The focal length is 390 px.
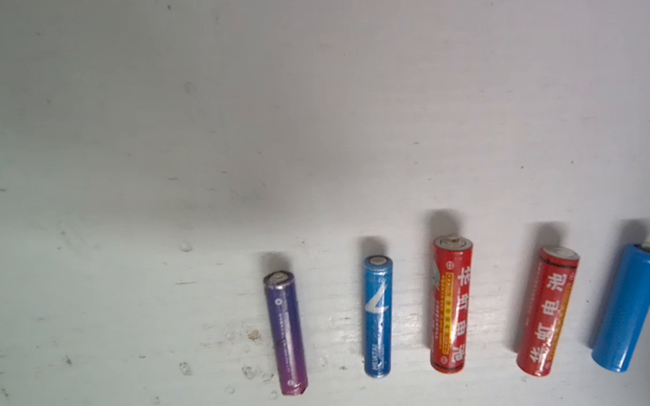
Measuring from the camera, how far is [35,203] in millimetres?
131

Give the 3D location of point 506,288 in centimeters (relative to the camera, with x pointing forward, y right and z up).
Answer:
(13.7, 7.0, -3.1)

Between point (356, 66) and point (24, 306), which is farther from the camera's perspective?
point (24, 306)

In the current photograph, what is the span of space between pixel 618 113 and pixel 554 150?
2.4 centimetres

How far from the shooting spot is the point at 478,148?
12.4 cm

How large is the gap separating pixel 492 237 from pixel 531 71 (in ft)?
0.174

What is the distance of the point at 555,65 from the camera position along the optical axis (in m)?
0.117

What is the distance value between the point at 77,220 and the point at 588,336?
0.190 meters

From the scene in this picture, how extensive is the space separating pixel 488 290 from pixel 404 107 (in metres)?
0.071

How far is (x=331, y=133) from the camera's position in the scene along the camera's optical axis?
0.406ft

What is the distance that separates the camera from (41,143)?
12.6cm

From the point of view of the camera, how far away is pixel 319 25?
0.116 m

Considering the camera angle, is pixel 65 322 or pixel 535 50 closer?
pixel 535 50

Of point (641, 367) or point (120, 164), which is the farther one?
point (641, 367)

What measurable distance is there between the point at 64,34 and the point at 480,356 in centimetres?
16.5

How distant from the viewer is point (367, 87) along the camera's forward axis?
12.0 cm

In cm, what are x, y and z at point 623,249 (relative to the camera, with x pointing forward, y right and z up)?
(13.3, 11.7, -1.7)

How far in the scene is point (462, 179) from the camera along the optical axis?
0.415 feet

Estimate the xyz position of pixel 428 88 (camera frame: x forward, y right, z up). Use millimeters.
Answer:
(120, 33, 33)

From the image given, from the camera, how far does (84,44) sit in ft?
0.392
